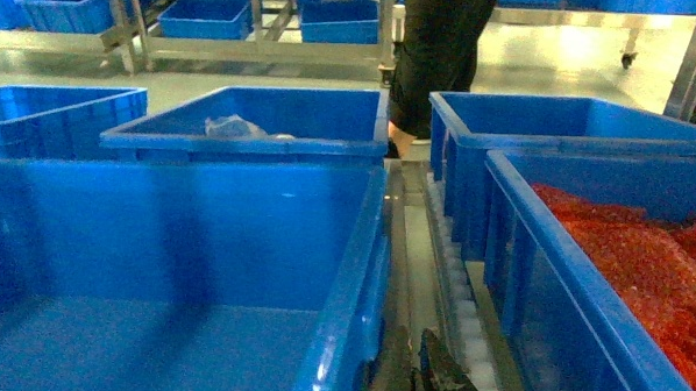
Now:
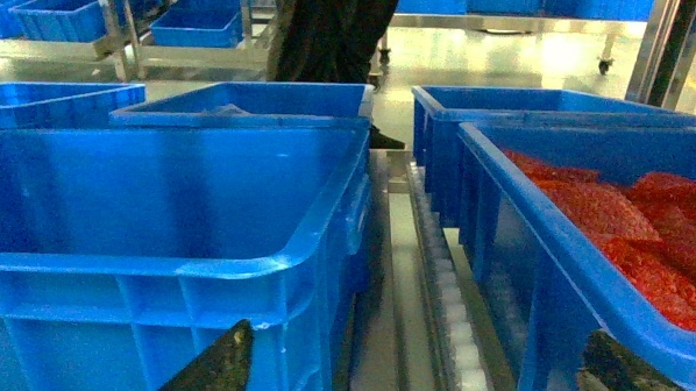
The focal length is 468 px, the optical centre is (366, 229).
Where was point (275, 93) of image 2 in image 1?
[284, 100]
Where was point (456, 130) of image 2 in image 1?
[484, 159]
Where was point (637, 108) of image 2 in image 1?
[681, 128]
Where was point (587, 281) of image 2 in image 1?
out of view
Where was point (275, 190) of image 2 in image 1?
[280, 232]
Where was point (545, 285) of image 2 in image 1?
out of view
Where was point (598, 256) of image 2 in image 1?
out of view
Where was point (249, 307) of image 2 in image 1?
out of view
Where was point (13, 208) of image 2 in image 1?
out of view
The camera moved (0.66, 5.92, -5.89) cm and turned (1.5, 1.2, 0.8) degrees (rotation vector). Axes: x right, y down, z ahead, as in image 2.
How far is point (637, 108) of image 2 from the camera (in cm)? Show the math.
Same point in image 1: (681, 128)
Lens distortion: small
Without the rotation = (681, 128) rotated by (-1.5, -1.2, -0.8) degrees = (664, 138)
Shift in y = 138 - 108 = 30 px
Pixels from centre = 138 - 229 = -91 px
Depth = (focal length · move down - pixels from centre · move ahead) / shift = (468 · 5.92 - (-91) · (-5.89)) / 30 = (2770.56 - 535.99) / 30 = 2234.57 / 30 = 74.5 cm
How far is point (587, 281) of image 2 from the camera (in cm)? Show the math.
Same point in image 1: out of view, so can't triangulate
Depth ≈ 21.9 cm
